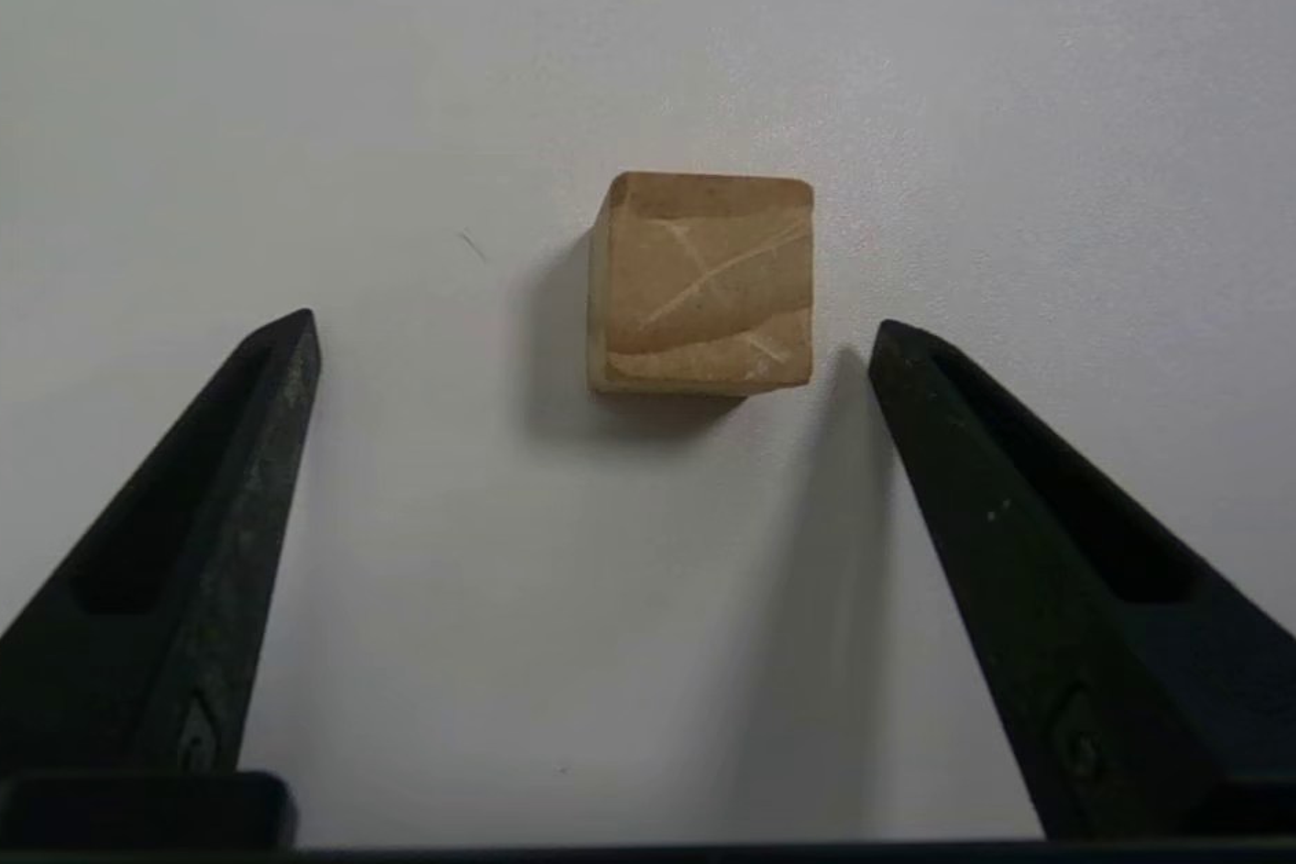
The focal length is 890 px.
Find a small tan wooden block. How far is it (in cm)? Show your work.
Pixel: (698, 318)
Edges: (699, 392), (703, 175)
Size in pixels = sqrt((703 - 699)**2 + (392 - 175)**2) = 217 px
True size ~ 2.6 cm
Distance = focal length * true size / size in pixels = 890 * 2.6 / 217 = 10.7 cm
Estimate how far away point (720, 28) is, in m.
0.14
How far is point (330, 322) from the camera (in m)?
0.13
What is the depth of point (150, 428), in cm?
13.0
